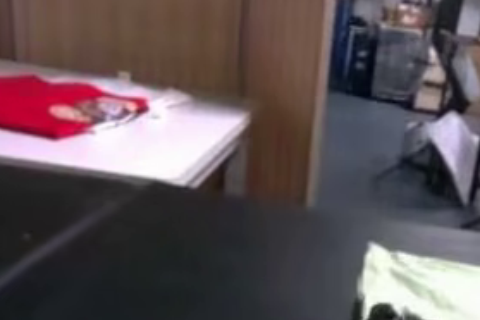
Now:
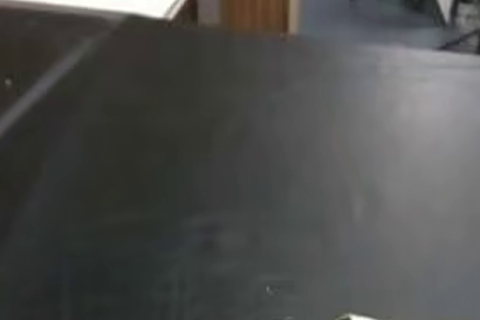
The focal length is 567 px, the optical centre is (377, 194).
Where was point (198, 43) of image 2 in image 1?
[217, 210]
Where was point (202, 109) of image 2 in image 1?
[204, 270]
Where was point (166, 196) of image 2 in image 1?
out of view
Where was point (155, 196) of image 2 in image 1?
out of view
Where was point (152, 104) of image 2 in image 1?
[158, 263]
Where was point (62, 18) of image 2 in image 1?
[93, 182]
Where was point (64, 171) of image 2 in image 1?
out of view
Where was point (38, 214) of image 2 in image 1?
out of view
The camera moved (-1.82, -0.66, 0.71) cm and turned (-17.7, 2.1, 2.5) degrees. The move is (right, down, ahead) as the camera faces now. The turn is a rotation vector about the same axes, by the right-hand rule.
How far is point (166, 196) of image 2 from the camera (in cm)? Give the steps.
In image 1: out of view, so can't triangulate
Estimated depth ≈ 33.2 cm
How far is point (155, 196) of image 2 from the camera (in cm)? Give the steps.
In image 1: out of view, so can't triangulate
Estimated depth ≈ 33.1 cm
